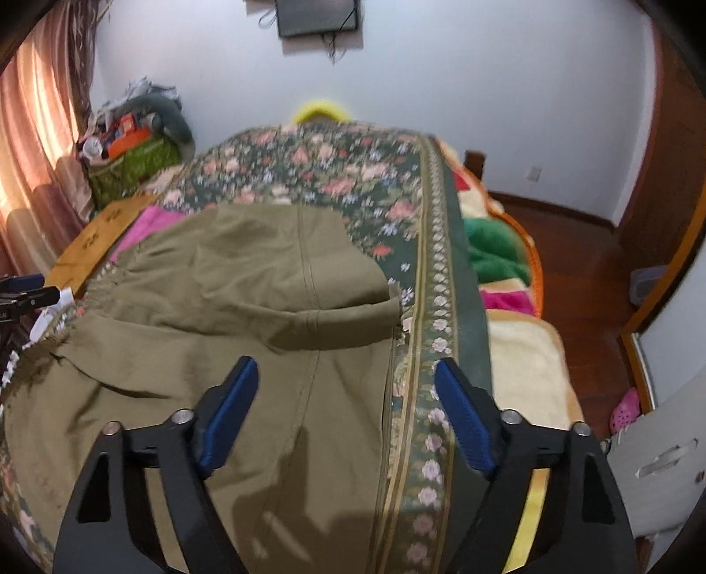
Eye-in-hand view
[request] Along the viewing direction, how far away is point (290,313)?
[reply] 20.4 centimetres.
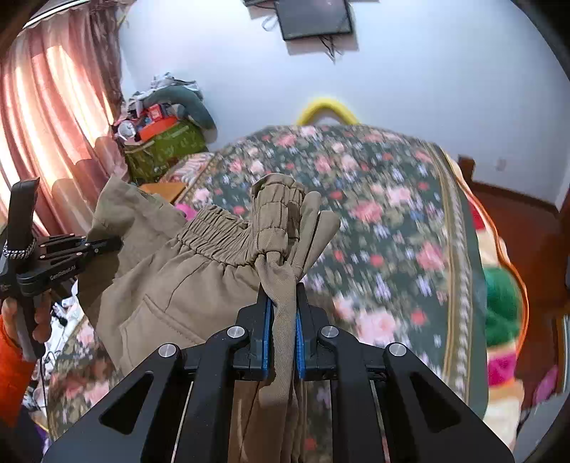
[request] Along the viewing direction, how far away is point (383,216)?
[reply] 37.6 centimetres.
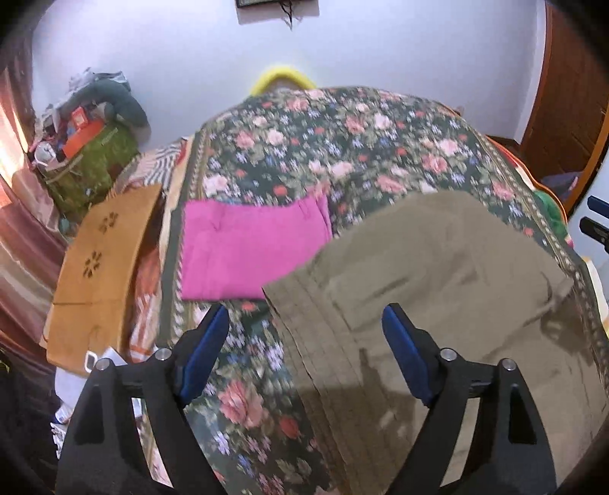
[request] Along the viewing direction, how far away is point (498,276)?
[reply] 20.9 centimetres.
